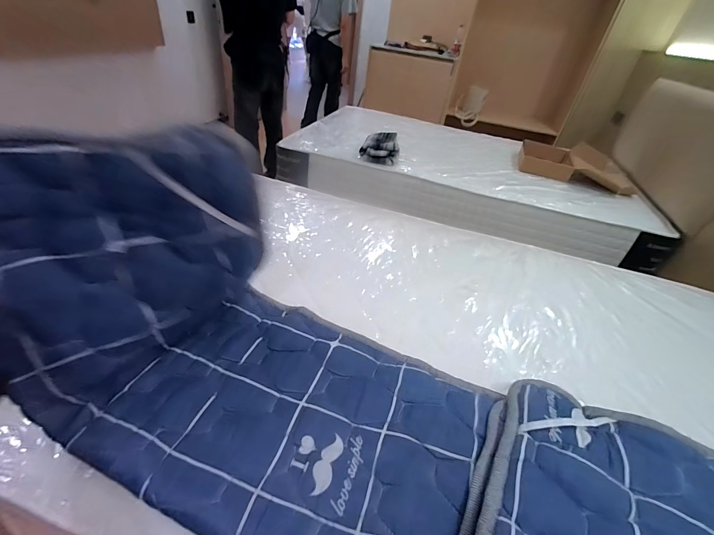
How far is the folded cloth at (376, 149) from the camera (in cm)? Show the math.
Opposite edges: (358, 150), (399, 150)
Actual span ≈ 22.1 cm
Span in pixels = 399 − 358 = 41 px
Focal length ≈ 330 px
Depth = focal length × actual span ÷ span in pixels = 330 × 22.1 ÷ 41 = 177.9 cm
